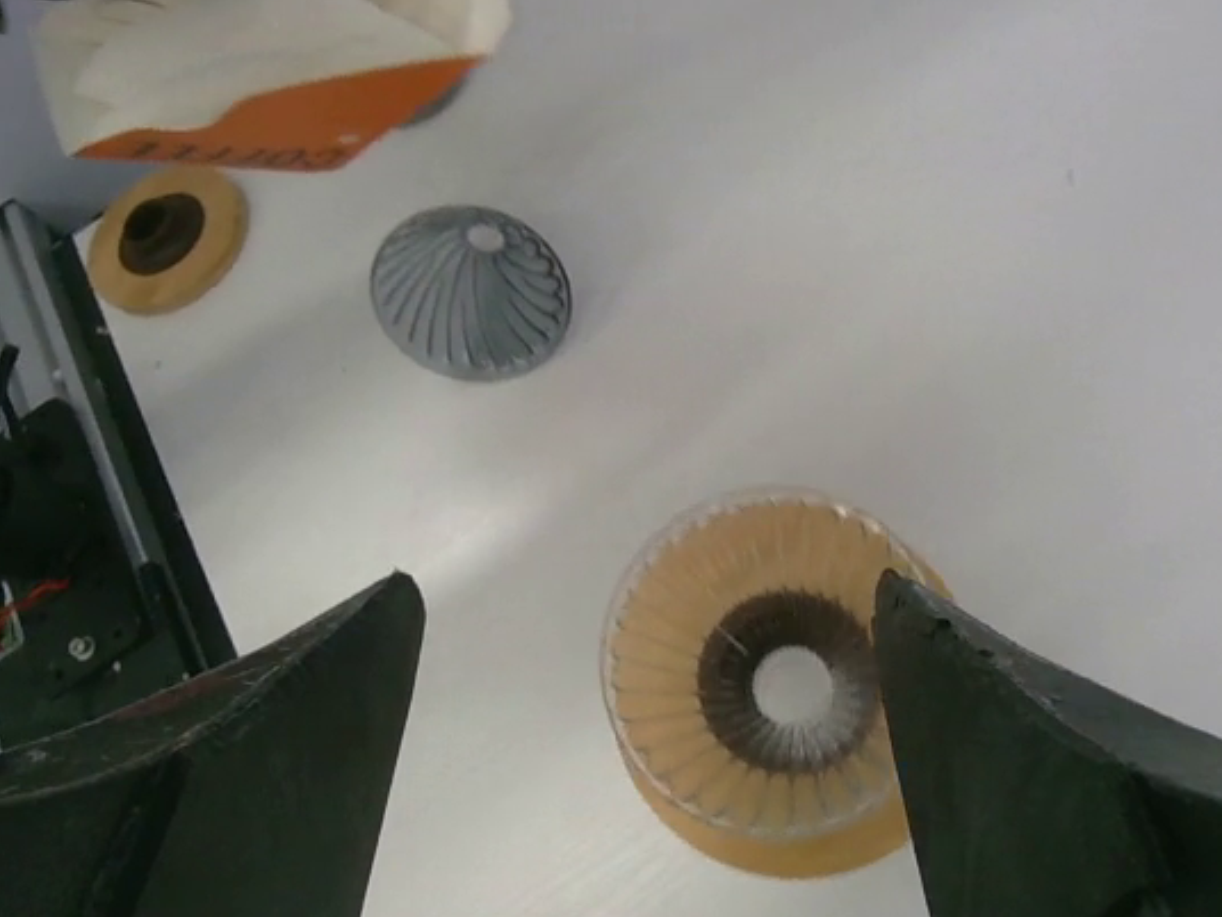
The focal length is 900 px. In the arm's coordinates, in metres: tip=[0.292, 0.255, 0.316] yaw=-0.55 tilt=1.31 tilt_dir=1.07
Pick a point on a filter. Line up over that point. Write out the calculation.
Filter: pixel (739, 664)
Going straight down, the gripper lands at: (739, 740)
Error right in the picture ≈ 0.000 m
Error up in the picture ≈ 0.025 m
Picture right, in the arm's axes = (cos(yaw), sin(yaw)) = (cos(-0.55), sin(-0.55)) = (0.853, -0.523)
Picture up, in the arm's axes = (-sin(yaw), cos(yaw)) = (0.523, 0.853)
Move = error right * picture right + error up * picture up = 0.000 * (0.853, -0.523) + 0.025 * (0.523, 0.853) = (0.013, 0.021) m
New position = tip + move = (0.292, 0.255) + (0.013, 0.021) = (0.305, 0.276) m
Length of the move = sqrt(0.013^2 + 0.021^2) = 0.025 m
Lined up to begin with (within 0.02 m)? 0.025 >= 0.02, so no
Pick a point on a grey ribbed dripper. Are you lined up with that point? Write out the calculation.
Grey ribbed dripper: pixel (470, 288)
Going straight down, the gripper lands at: (739, 740)
Error right in the picture ≈ -0.151 m
Error up in the picture ≈ 0.262 m
Picture right, in the arm's axes = (cos(yaw), sin(yaw)) = (cos(-0.55), sin(-0.55)) = (0.853, -0.523)
Picture up, in the arm's axes = (-sin(yaw), cos(yaw)) = (0.523, 0.853)
Move = error right * picture right + error up * picture up = -0.151 * (0.853, -0.523) + 0.262 * (0.523, 0.853) = (0.008, 0.302) m
New position = tip + move = (0.292, 0.255) + (0.008, 0.302) = (0.300, 0.557) m
Length of the move = sqrt(0.008^2 + 0.302^2) = 0.302 m
Lined up (within 0.02 m)? 0.302 >= 0.02, so no
